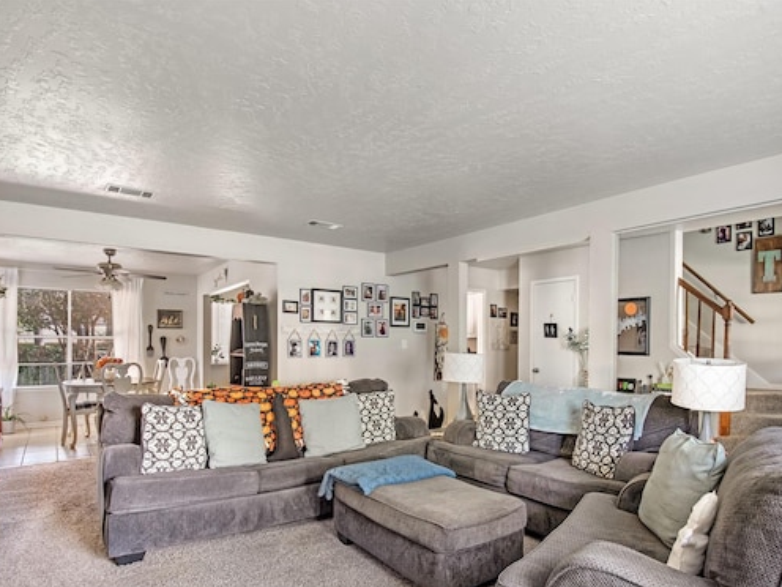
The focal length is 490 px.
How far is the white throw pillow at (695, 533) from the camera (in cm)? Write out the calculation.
Edge pixels: (714, 491), (684, 573)
True span: about 28.7 cm
Apparent span = sqrt((714 - 684)^2 + (573 - 491)^2) = 87 px
Depth = focal length * true span / apparent span = 490 * 28.7 / 87 = 161.6 cm
